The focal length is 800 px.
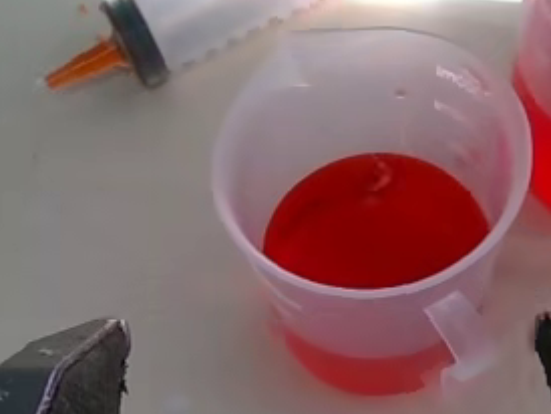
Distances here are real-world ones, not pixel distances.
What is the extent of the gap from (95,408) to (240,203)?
137 mm

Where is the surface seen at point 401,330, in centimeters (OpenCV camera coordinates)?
(3.3, 3.2, 20.3)

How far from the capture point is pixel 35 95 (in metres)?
0.33

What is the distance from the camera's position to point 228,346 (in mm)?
265

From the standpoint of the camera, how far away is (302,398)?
25.3 centimetres

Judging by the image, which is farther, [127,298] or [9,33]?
[9,33]

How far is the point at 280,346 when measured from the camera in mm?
263

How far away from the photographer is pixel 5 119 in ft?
1.08

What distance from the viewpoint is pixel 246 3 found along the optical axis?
1.077 ft

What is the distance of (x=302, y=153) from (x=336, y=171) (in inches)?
0.59

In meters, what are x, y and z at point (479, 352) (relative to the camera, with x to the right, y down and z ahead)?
(0.051, 0.037, 0.195)

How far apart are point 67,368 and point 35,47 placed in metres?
0.29

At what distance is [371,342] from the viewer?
0.21 m

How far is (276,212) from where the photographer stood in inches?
9.37

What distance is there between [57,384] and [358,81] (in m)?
0.17

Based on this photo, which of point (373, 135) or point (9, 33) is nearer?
point (373, 135)

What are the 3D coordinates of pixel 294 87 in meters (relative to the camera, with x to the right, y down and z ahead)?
(0.005, -0.032, 0.220)

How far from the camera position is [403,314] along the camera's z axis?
19.3 cm

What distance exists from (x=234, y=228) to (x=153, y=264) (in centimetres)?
9.5

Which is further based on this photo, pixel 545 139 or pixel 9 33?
pixel 9 33

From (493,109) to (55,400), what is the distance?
0.529 feet
